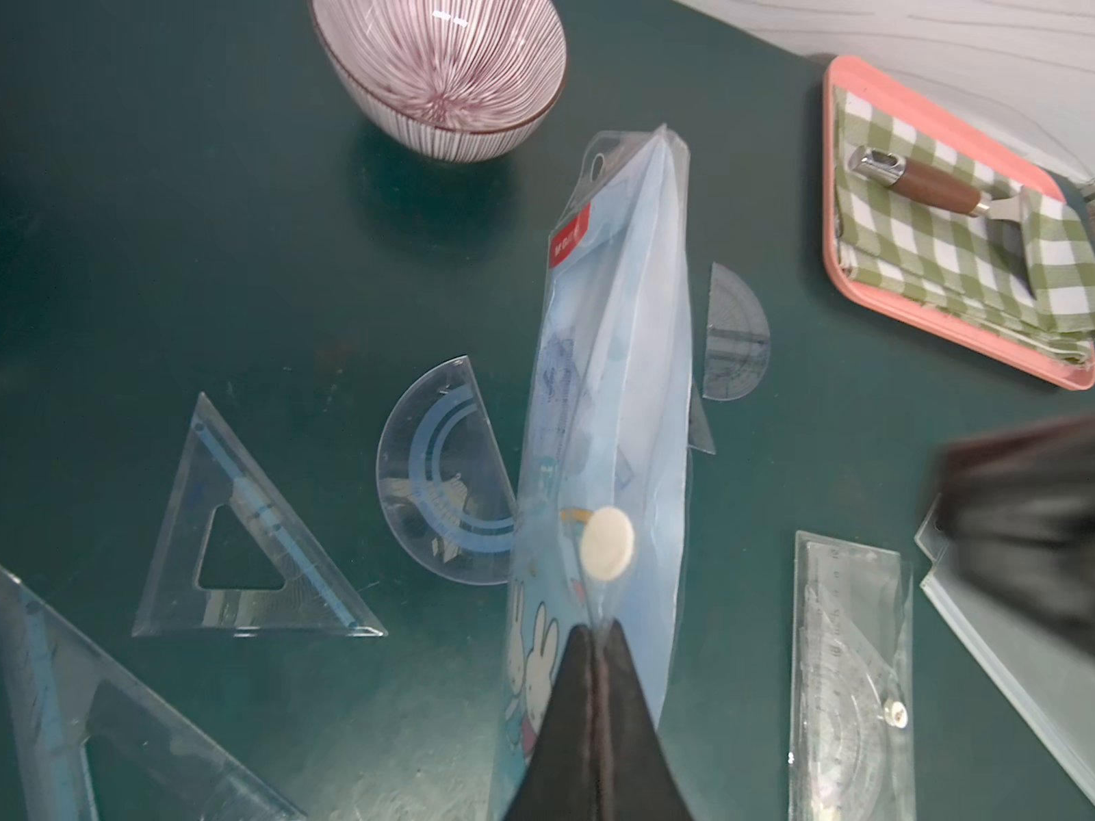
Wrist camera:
(1) What's the physical length of the protractor, in m? Answer in JSON.
Solution: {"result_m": 0.09}
(2) What's the range from the camera to the protractor, in m? Answer in JSON.
Solution: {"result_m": 0.22}
